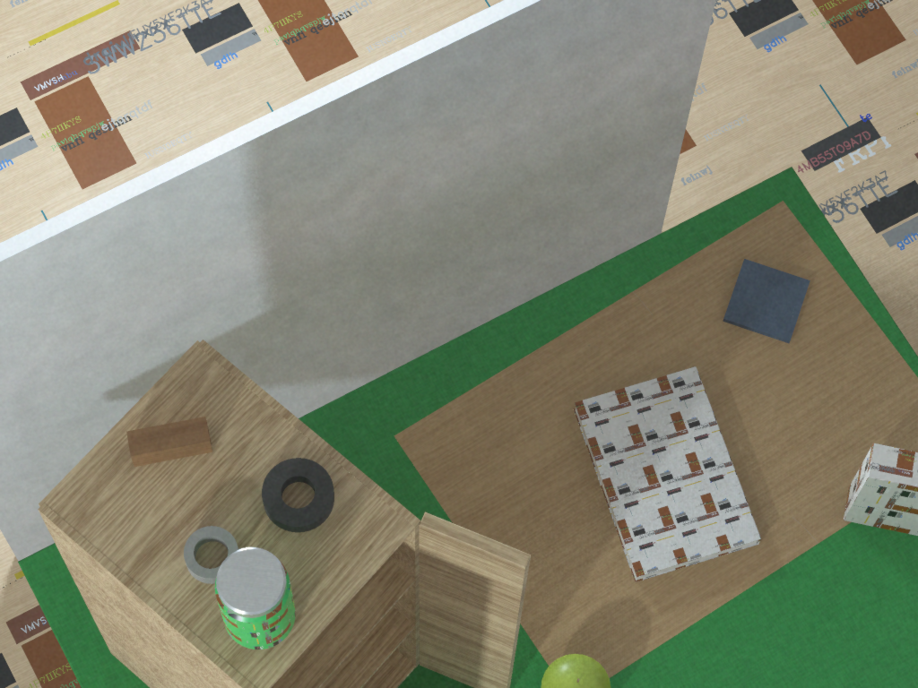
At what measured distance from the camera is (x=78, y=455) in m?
3.25

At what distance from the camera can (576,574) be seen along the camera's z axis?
2818 millimetres

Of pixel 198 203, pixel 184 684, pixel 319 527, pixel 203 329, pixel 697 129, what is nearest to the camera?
pixel 319 527

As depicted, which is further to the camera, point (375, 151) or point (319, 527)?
point (375, 151)

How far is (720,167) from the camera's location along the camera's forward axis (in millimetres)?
3775

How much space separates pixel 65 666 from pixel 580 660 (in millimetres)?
1044

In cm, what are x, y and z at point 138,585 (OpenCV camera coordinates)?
(-30.0, 22.6, 221.7)

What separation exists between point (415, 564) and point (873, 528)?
2.372 ft

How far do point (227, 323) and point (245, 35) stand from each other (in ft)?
2.86

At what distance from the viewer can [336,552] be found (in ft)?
7.32

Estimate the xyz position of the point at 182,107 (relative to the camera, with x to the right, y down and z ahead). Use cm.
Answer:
(-44.3, -38.0, 379.8)

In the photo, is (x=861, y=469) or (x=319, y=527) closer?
(x=319, y=527)

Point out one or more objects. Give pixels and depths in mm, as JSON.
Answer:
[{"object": "book", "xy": [666, 474], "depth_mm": 2840}, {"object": "tile", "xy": [766, 301], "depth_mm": 2939}]

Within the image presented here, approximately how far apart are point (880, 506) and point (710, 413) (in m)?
0.24

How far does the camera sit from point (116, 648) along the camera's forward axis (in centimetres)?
268.6

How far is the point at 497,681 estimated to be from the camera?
8.815 ft

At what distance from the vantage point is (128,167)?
12.332 ft

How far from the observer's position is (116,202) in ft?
8.70
